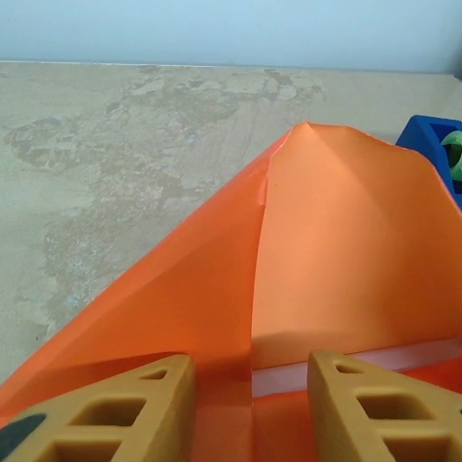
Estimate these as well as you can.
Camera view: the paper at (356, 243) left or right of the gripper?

Right

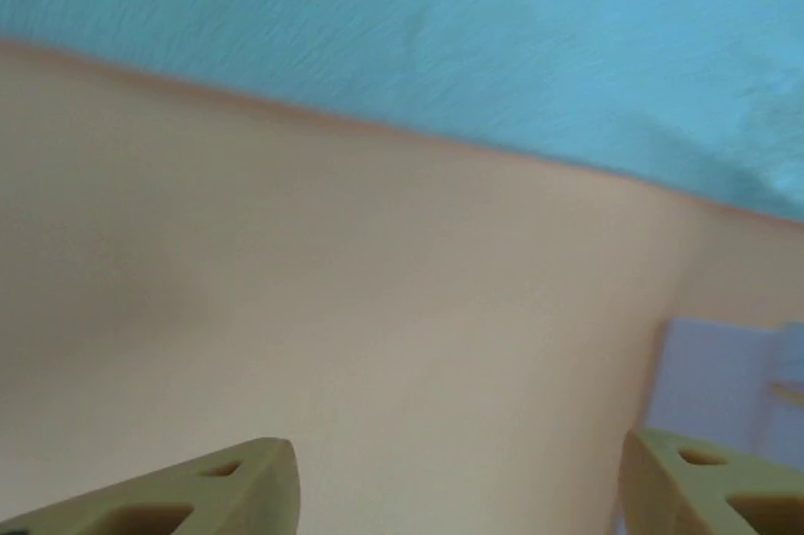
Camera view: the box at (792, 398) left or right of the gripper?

Right

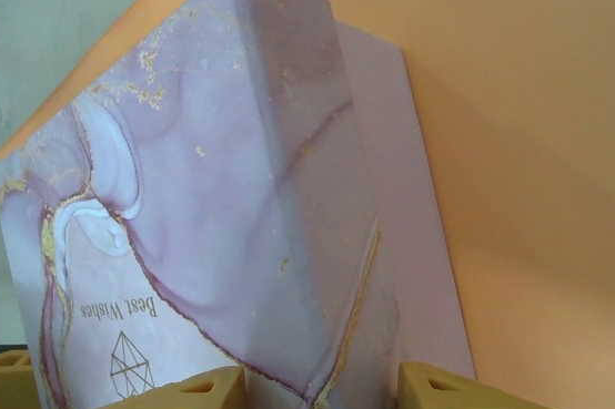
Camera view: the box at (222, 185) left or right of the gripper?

Left

